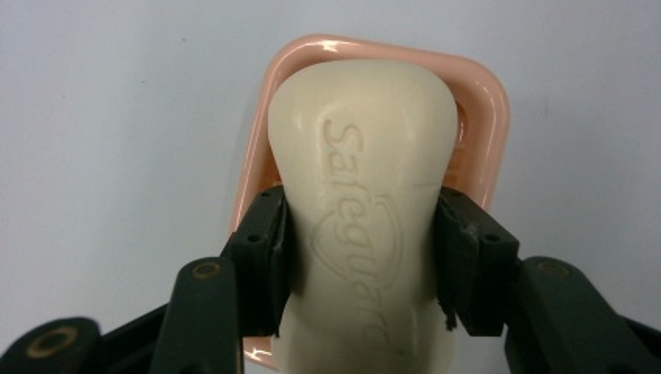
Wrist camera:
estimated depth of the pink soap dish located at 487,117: 106 mm
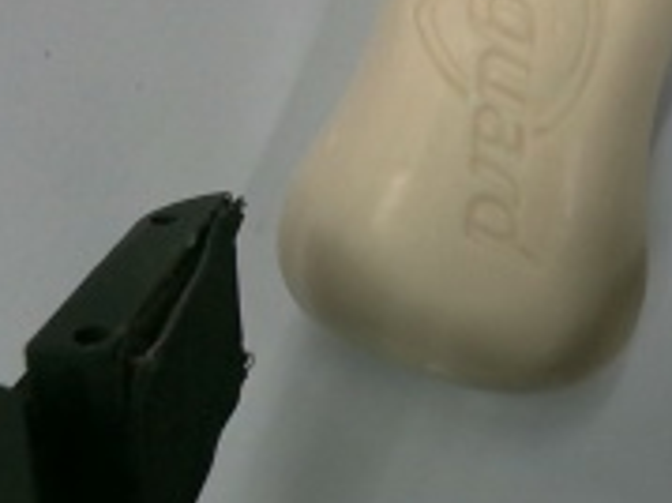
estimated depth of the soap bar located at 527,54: 93 mm
